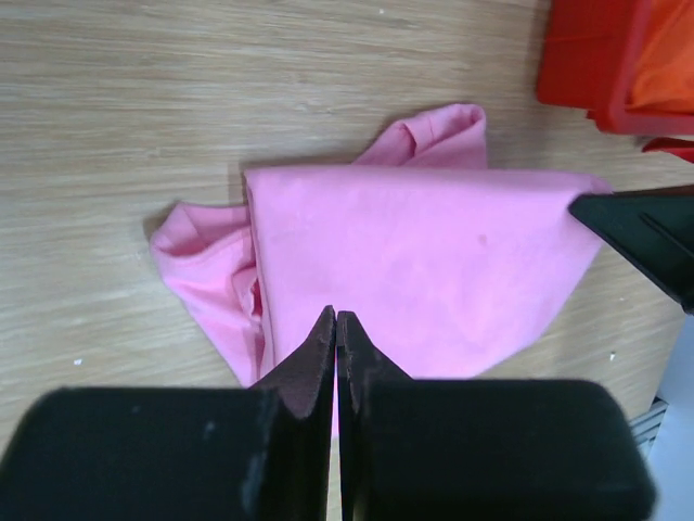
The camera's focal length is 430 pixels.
Tell me the distance from the camera to the point at <336, 280>.
[A] 15.2 cm
[B] 27.3 cm
Answer: B
Tell me the distance from the camera to the point at <512, 202>.
[A] 26.4 cm
[B] 16.9 cm
Answer: A
Tell me the distance from the camera to the point at <384, 350>.
[A] 30.2 cm
[B] 53.1 cm
Answer: A
Tell me the distance from the camera to the point at <645, 204>.
[A] 24.5 cm
[B] 13.7 cm
Answer: A
Tell me the distance from the camera to the point at <359, 92>.
[A] 26.9 cm
[B] 52.4 cm
[C] 13.8 cm
Answer: A
Tell me the distance from the camera to the point at <344, 138>.
[A] 8.3 cm
[B] 18.4 cm
[C] 27.4 cm
[D] 12.4 cm
Answer: C
